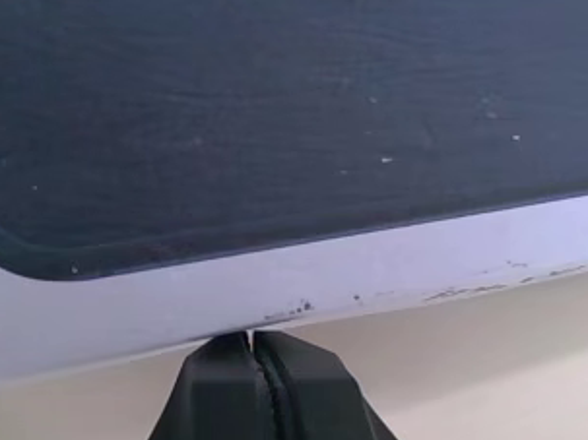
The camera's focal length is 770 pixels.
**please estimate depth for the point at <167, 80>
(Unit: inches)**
Around 3.9 inches.

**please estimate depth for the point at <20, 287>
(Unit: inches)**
Around 3.3 inches.

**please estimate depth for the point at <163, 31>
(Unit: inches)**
Around 4.0 inches.

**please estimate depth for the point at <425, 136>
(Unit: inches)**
Around 4.5 inches.

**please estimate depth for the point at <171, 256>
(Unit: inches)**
Around 3.6 inches.

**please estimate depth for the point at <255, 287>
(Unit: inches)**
Around 3.8 inches.

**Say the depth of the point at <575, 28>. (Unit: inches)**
Approximately 5.2 inches.

